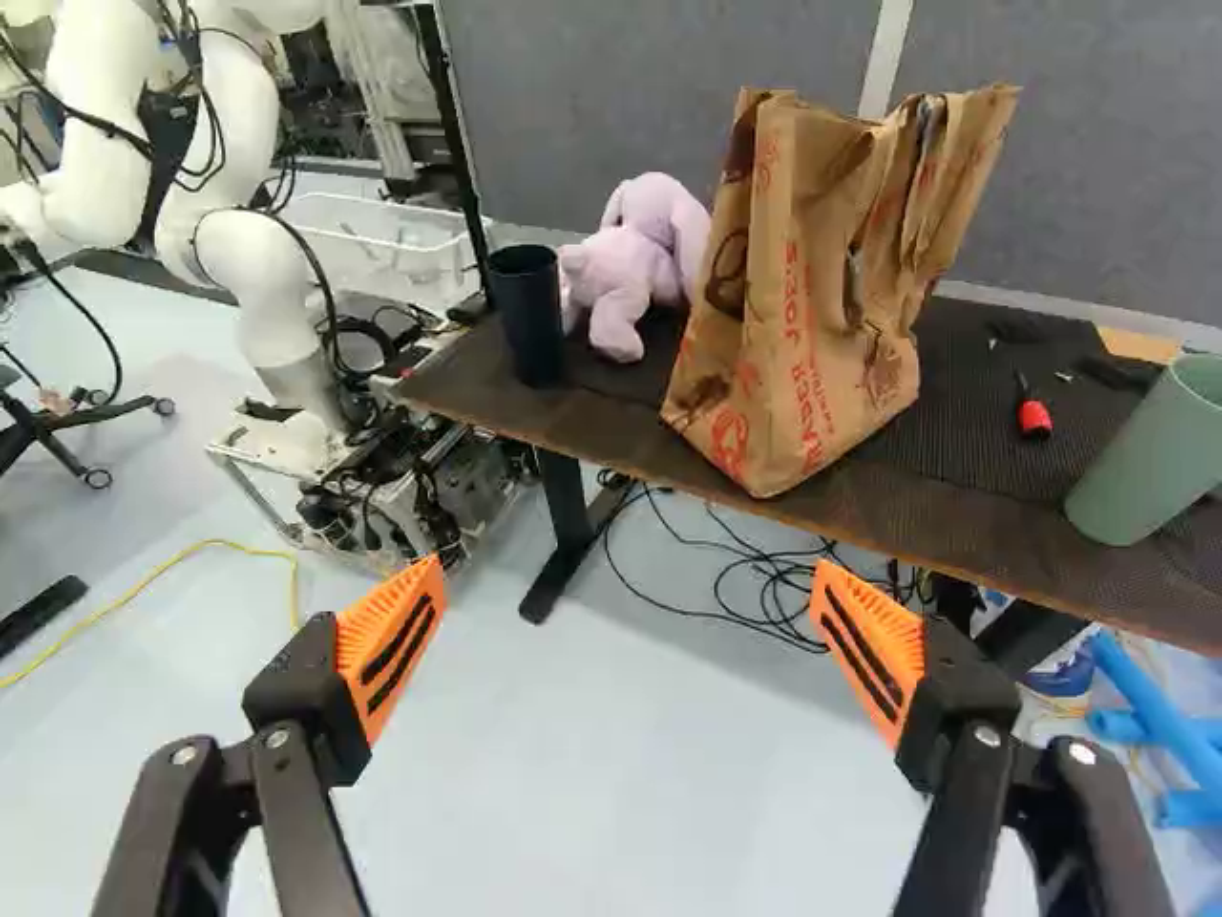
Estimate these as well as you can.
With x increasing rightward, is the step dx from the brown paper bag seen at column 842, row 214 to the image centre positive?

No

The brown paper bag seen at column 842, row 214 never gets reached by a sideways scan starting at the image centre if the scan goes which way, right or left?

Left

